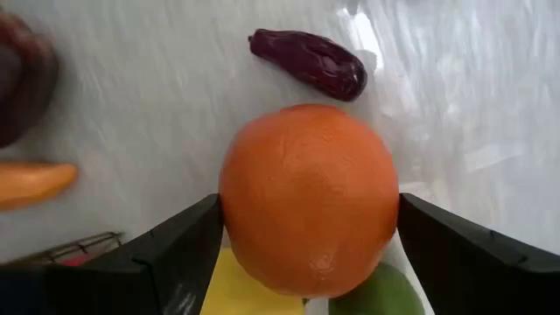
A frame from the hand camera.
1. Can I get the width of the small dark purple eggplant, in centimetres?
roughly 2.0 centimetres
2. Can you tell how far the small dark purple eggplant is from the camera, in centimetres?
roughly 12.0 centimetres
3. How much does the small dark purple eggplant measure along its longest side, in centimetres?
roughly 5.6 centimetres
